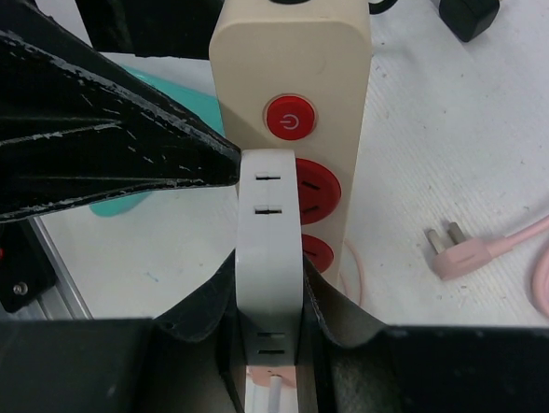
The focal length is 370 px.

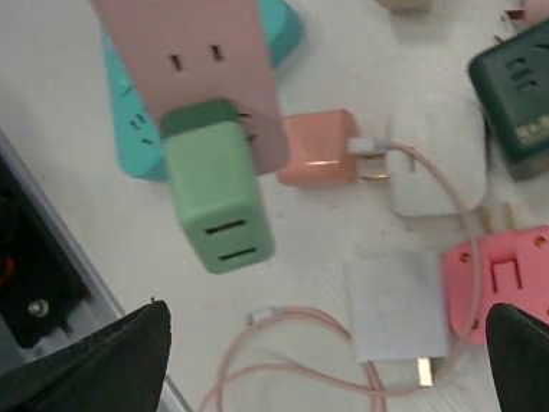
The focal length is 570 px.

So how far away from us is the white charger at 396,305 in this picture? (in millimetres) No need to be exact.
292
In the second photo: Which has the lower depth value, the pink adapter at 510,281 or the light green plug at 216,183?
light green plug
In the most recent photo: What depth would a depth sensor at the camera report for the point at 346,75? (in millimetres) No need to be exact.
360
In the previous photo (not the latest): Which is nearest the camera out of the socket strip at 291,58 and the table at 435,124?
socket strip
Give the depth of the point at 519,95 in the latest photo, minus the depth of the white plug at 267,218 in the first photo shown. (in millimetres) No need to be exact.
158
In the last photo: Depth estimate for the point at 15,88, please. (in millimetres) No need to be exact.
493
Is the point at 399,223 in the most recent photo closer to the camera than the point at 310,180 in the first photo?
No
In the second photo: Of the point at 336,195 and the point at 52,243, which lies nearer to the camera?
point at 336,195
